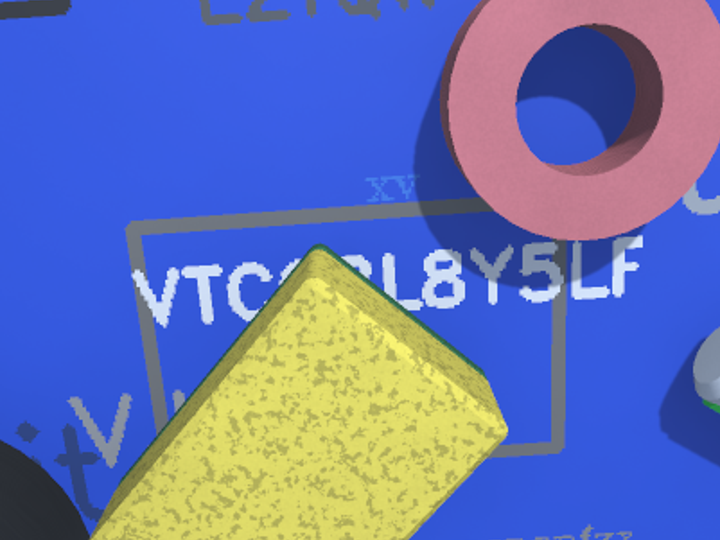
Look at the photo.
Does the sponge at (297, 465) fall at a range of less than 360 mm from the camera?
yes
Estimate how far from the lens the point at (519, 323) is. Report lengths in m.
0.220
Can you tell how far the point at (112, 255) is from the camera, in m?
0.215
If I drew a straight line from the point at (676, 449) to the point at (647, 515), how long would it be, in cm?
2.1
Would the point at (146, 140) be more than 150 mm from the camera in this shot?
yes
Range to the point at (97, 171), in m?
0.209
